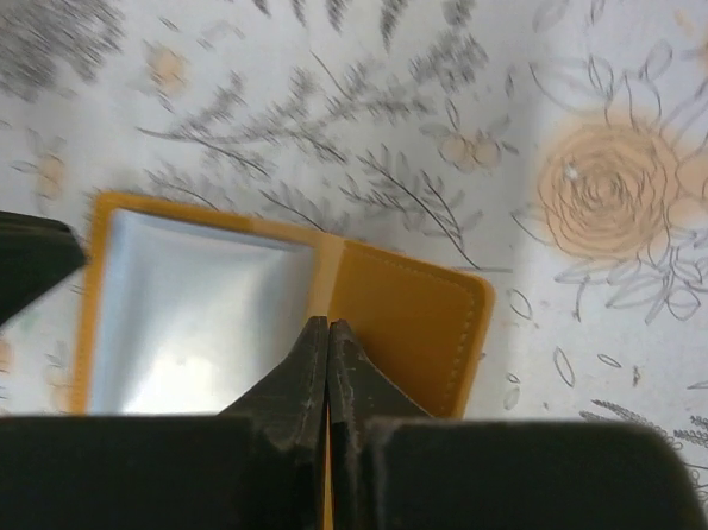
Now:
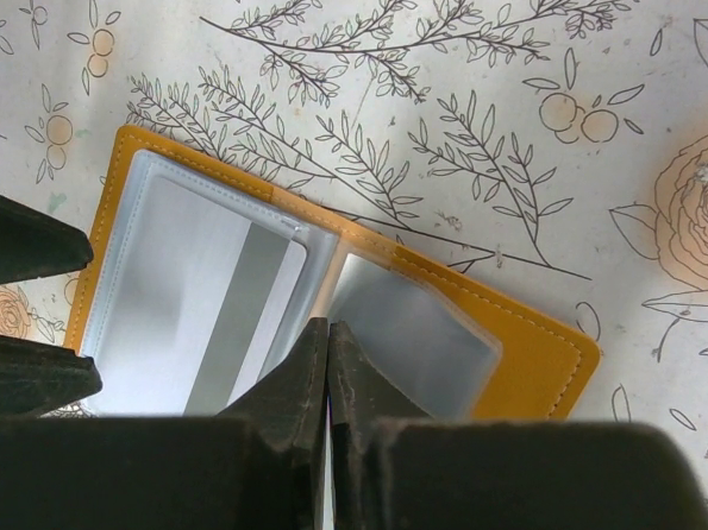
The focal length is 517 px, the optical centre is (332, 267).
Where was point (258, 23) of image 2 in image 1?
[192, 125]
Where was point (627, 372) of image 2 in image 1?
[559, 336]
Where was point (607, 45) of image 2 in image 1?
[475, 94]
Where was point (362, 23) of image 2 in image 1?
[282, 110]
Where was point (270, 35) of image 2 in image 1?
[205, 133]
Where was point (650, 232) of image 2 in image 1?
[544, 224]
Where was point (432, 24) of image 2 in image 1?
[339, 101]
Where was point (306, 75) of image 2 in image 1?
[245, 160]
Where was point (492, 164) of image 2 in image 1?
[413, 199]
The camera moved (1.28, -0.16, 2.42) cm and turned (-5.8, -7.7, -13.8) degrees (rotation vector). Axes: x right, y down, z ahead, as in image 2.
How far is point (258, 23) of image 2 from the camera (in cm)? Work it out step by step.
In image 1: (192, 125)
Lens distortion: small
Corrected for the turn = (192, 125) rotated by (5.8, 7.7, 13.8) degrees = (304, 49)
Parallax in x = 304 - 258 = 46 px
Pixels from centre = 304 - 332 = -28 px
Depth = (focal length * move right - pixels from centre * move ahead) / parallax = (517 * 1.28 - (-28) * 2.42) / 46 = (661.76 - (-67.76)) / 46 = 729.52 / 46 = 15.9 cm
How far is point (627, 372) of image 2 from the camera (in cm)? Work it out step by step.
In image 1: (559, 336)
Lens distortion: small
Corrected for the turn = (559, 336) rotated by (5.8, 7.7, 13.8) degrees = (624, 350)
Parallax in y = 350 - 372 = -22 px
Pixels from centre = 350 - 267 = 83 px
Depth = (focal length * move down - pixels from centre * move ahead) / parallax = (517 * (-0.16) - 83 * 2.42) / (-22) = (-82.72 - 200.86) / (-22) = -283.58 / (-22) = 12.9 cm
